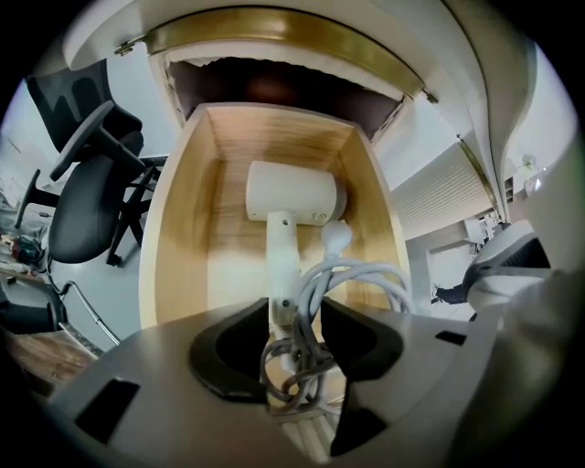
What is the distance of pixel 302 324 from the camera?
0.273ft

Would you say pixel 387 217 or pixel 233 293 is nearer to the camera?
pixel 387 217

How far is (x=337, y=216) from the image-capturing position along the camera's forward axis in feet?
0.534

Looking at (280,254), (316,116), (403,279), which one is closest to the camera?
(403,279)

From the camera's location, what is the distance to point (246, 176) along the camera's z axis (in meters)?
0.208

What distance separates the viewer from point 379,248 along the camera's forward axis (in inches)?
5.27

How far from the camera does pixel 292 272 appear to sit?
112 mm

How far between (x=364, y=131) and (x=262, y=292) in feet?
0.890

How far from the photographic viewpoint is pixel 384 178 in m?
0.137

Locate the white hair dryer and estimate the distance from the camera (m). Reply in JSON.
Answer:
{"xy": [293, 194], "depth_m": 0.141}

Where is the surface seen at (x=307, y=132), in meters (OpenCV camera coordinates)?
(0.020, -0.140, 0.168)

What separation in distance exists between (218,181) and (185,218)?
10.8cm

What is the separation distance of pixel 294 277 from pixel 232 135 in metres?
0.199

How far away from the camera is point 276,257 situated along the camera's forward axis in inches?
4.60

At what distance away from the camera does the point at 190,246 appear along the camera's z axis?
0.121 m

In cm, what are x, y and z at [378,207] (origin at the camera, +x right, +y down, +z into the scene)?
(9.3, -2.8, 13.5)

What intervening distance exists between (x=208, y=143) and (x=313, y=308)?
0.214 m

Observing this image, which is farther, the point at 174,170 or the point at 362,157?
the point at 362,157
